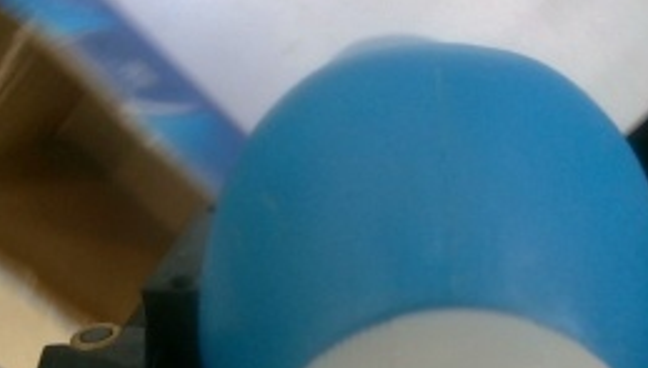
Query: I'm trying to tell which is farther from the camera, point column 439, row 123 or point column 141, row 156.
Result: point column 141, row 156
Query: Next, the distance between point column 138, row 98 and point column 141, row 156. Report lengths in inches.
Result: roughly 6.0 inches
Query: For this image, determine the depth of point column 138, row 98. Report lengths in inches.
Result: roughly 9.9 inches
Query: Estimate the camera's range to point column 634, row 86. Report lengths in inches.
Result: roughly 15.4 inches
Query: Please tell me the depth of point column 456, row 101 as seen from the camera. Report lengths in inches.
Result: roughly 2.9 inches
